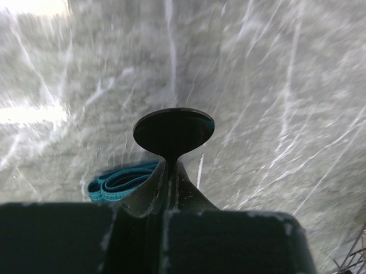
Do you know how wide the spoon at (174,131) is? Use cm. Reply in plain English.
It's about 3.7 centimetres across.
